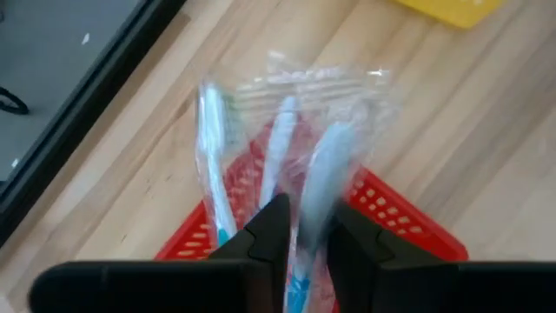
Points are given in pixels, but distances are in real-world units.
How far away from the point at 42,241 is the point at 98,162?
87mm

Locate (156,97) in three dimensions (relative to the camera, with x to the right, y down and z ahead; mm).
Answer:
(-106, -52, 239)

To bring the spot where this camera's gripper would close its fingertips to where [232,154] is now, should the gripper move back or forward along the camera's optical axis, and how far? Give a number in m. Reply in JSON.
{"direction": "forward", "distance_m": 0.041}

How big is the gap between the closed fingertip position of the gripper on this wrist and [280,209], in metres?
0.024

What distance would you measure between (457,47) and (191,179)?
0.212 m

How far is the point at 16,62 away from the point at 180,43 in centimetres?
187.4

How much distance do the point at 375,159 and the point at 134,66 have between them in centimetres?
21.8

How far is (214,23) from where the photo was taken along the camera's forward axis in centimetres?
23.7

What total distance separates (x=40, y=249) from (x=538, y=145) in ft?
1.263

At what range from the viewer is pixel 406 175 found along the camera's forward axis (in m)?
0.184

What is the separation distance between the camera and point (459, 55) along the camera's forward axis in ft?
0.613

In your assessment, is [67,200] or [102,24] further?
[102,24]

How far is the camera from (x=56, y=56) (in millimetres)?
1437

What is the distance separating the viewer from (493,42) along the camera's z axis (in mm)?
183

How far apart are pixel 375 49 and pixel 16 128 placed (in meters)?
1.886

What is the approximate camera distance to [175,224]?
21.7 cm

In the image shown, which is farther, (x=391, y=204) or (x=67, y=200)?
(x=67, y=200)

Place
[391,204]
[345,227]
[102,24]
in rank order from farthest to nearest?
[102,24] > [391,204] > [345,227]

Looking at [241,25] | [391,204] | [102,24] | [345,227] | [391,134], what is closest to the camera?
[345,227]

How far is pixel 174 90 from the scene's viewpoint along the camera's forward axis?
236 millimetres

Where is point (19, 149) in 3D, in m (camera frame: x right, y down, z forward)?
(-1.320, -0.047, 1.408)

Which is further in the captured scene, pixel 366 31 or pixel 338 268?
pixel 366 31

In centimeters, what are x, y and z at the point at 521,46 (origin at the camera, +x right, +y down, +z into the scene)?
(15.5, -7.2, 17.8)

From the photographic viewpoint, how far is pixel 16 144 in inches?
55.70

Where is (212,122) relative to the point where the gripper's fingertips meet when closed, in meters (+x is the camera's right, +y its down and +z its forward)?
(-0.047, -0.039, 0.042)

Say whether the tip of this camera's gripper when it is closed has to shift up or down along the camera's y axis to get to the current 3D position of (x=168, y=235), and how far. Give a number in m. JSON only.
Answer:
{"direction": "down", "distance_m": 0.040}

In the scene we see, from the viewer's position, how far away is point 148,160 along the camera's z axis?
232 millimetres
